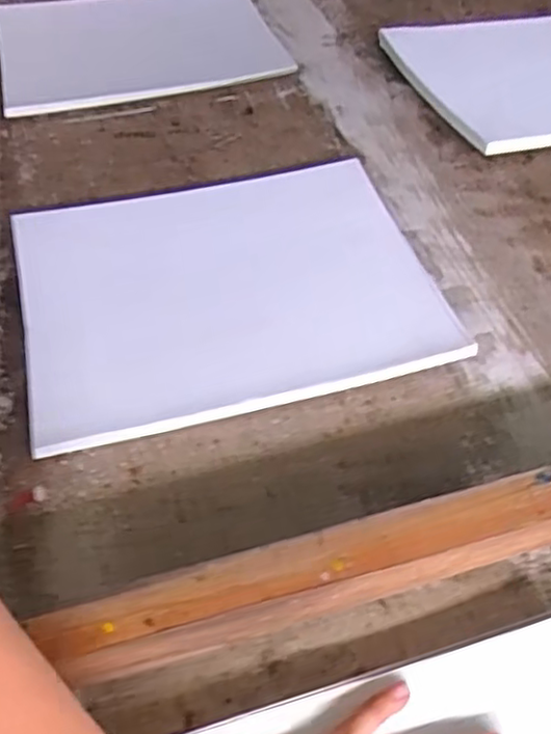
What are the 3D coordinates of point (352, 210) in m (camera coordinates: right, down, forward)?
(0.060, -0.123, 0.536)

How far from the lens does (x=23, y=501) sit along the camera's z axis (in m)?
0.394

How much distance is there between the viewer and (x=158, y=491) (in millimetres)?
400

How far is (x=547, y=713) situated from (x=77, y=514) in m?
0.255

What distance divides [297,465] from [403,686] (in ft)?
0.445

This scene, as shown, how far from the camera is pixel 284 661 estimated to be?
0.342 m

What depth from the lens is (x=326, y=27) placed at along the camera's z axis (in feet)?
2.462

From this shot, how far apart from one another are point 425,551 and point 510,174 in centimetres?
38.0

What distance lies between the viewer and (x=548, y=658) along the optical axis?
329mm

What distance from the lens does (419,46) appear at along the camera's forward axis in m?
0.685

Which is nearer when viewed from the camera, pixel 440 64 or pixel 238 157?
pixel 238 157

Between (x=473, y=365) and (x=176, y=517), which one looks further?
(x=473, y=365)

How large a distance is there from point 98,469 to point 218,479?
70mm

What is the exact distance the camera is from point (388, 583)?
0.334m

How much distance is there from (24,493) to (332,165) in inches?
13.50

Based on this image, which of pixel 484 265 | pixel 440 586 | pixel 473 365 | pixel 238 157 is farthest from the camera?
pixel 238 157

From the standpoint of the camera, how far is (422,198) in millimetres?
566

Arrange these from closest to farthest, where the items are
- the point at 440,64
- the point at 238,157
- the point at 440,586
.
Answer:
the point at 440,586
the point at 238,157
the point at 440,64

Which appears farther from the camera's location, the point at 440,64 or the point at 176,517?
the point at 440,64

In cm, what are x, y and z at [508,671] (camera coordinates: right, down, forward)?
(10.8, 14.1, 32.6)

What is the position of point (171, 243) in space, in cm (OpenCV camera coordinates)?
(-7.8, -9.3, 51.6)

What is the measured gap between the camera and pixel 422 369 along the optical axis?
0.440m

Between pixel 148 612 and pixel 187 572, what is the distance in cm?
2.3
